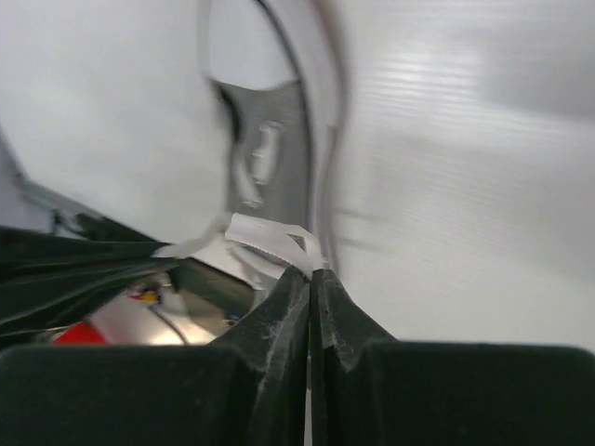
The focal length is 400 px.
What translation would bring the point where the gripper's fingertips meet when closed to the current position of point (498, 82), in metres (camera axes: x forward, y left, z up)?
(0.035, -0.091, 0.085)

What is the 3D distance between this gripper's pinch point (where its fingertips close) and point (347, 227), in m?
0.16

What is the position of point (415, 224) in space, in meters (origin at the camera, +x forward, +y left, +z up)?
(0.260, -0.077, -0.001)

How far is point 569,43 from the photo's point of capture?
0.16 meters

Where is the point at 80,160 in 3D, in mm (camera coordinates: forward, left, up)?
(540, 286, 83)

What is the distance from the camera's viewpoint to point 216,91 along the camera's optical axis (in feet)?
1.00

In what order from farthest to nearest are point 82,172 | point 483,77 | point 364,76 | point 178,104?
point 82,172
point 178,104
point 364,76
point 483,77

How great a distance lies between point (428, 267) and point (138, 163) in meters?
0.33

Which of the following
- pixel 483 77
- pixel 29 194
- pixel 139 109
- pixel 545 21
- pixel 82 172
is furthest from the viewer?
pixel 29 194

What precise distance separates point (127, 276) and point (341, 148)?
0.15m

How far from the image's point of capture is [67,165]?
57.8cm

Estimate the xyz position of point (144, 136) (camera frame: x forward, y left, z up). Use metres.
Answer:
(0.409, 0.153, 0.087)

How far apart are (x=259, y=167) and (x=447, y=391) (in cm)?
28.3

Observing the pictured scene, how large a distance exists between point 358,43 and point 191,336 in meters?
0.49

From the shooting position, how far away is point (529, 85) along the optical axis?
0.582ft

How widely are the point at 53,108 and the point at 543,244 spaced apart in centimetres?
54.7

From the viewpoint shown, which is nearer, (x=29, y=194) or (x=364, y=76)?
(x=364, y=76)

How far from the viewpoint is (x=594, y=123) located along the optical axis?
0.17 metres

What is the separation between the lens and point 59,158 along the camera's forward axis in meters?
0.58

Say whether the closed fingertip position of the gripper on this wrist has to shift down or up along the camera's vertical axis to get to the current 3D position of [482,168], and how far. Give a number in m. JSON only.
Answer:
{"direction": "up", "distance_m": 0.047}

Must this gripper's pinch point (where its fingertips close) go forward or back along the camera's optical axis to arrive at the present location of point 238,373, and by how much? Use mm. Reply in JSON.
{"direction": "back", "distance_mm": 107}

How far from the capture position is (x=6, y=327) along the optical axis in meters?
0.20

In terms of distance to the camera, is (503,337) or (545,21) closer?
(545,21)

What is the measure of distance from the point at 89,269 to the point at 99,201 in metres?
0.40

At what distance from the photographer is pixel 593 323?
219 millimetres

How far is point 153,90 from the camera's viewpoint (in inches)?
14.06

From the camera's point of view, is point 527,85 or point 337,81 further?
point 337,81
